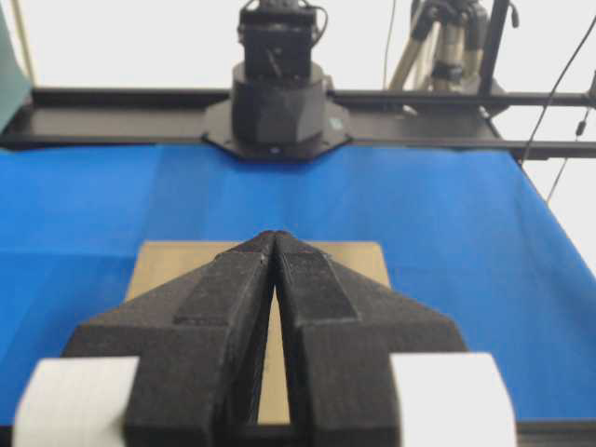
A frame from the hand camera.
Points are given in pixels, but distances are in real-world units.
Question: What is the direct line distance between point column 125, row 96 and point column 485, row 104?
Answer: 57.3 centimetres or so.

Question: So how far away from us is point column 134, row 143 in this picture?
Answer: About 79.7 centimetres from the camera.

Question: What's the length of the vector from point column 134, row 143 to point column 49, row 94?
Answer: It's about 23.2 centimetres.

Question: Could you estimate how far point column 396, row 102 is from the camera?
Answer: The depth is 93.3 centimetres.

